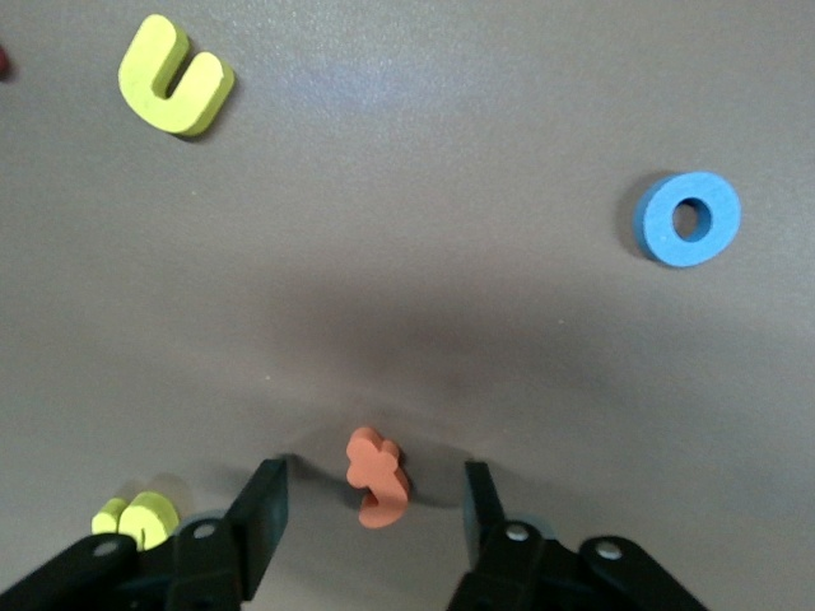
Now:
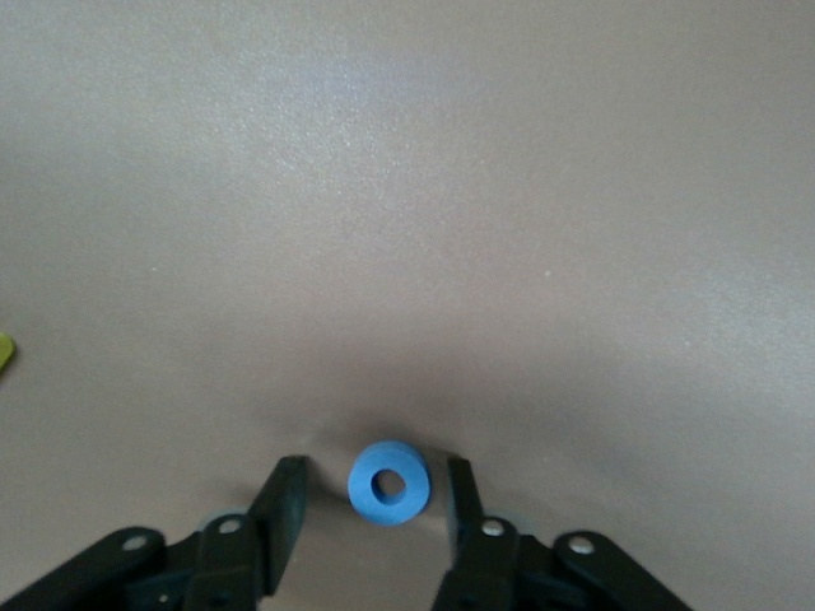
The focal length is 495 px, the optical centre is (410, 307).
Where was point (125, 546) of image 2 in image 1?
on the gripper
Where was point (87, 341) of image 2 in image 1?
[320, 69]
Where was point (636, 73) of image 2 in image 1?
out of view
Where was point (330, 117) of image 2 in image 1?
out of view
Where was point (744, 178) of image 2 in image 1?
out of view
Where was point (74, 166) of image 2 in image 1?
out of view
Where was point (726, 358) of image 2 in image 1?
out of view
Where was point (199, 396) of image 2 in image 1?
[456, 131]
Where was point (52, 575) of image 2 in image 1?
on the gripper
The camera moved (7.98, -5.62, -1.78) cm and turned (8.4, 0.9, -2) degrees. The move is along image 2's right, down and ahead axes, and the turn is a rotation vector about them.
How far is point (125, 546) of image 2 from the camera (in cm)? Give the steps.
Same point in image 1: it moves with the camera, so can't triangulate
Depth ≈ 10.5 cm
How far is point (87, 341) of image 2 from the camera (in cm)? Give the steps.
Same point in image 1: (320, 69)
Lens distortion: small
Without the rotation = (320, 69) rotated by (-8.4, -0.9, 2) degrees = (324, 150)
Parallax in x = 324 - 87 = 237 px
Pixels from centre = 324 - 410 = -86 px
Depth = (focal length · move right - pixels from centre · move ahead) / parallax = (495 · 7.98 - (-86) · (-1.78)) / 237 = (3950.1 - 153.08) / 237 = 3797.02 / 237 = 16.0 cm
